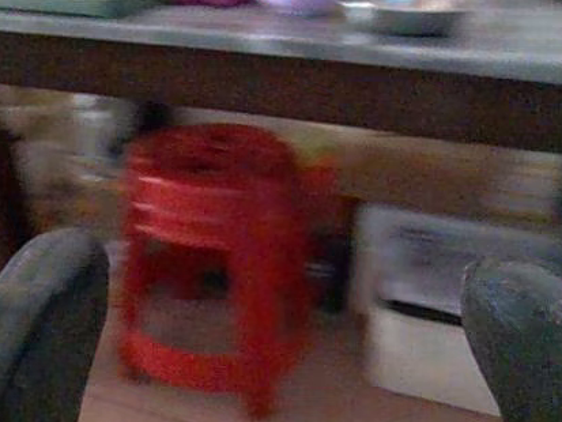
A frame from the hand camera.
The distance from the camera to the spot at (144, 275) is 38.0 in.
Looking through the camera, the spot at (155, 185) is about 33.8 in away.
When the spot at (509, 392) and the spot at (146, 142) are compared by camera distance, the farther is the spot at (146, 142).
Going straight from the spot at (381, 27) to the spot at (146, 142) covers 19.7 in.
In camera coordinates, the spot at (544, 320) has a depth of 3.1 in.
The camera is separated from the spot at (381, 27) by 23.2 in.
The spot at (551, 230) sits 43.4 in from the camera.
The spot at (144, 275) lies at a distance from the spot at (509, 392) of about 36.5 in.
